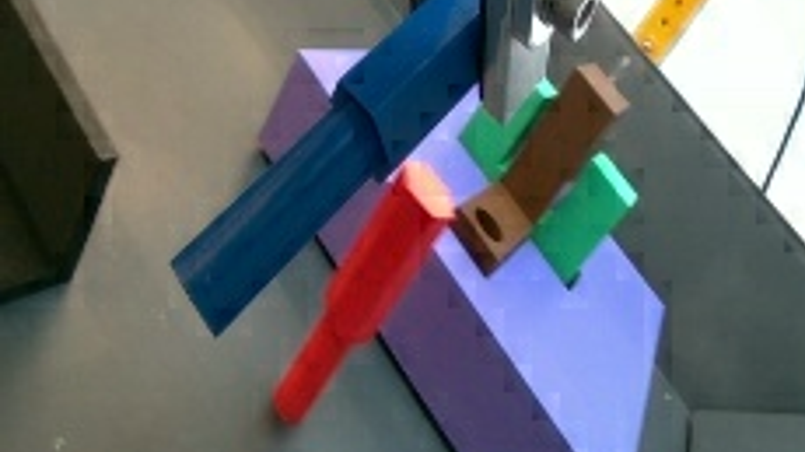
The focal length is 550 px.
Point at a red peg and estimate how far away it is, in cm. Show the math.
Pixel: (411, 211)
Endpoints: (334, 279), (387, 313)
Size in the image = sqrt((387 - 334)^2 + (313 - 279)^2) = 63 px
Physical size: about 2.2 cm
Distance from the camera = focal length * physical size / size in the image = 550 * 2.2 / 63 = 19.2 cm
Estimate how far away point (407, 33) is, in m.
0.132
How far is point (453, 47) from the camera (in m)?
0.132
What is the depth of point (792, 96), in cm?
54.1
